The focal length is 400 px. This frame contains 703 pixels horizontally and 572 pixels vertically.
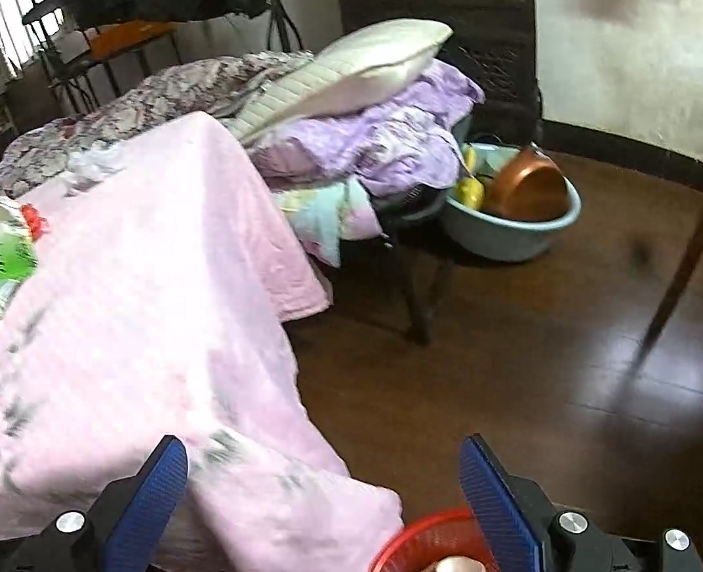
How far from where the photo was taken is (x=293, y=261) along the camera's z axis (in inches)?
24.55

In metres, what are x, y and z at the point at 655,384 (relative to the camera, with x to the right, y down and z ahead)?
(0.609, 0.171, 0.620)

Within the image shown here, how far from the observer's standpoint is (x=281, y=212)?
1.986ft

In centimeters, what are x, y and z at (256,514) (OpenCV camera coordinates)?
(-4.1, 10.0, 15.4)

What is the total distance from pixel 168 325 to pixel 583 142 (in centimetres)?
154.6

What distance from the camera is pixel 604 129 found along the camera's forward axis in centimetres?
119.4

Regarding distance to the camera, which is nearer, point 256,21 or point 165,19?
point 165,19

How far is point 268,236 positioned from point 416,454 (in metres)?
0.413

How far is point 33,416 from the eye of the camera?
14.5cm

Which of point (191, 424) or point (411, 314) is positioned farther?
point (411, 314)

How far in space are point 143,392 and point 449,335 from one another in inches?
27.18

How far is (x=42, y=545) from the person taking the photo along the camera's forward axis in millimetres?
51

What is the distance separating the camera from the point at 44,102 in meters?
2.089

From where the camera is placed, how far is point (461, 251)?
964 millimetres

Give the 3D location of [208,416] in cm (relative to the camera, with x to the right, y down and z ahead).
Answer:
(-5.6, 5.1, 14.6)

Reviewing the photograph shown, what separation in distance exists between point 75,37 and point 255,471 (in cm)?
251.0

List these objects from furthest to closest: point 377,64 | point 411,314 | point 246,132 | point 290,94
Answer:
1. point 411,314
2. point 246,132
3. point 290,94
4. point 377,64

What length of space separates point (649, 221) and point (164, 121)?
157.1 cm

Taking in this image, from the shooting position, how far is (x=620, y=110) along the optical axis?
1115mm

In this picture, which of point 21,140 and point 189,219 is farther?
point 21,140

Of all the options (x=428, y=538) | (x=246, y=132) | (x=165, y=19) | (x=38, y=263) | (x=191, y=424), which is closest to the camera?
(x=191, y=424)

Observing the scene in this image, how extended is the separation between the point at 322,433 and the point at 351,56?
0.617 m

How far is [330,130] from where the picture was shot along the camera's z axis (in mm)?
580
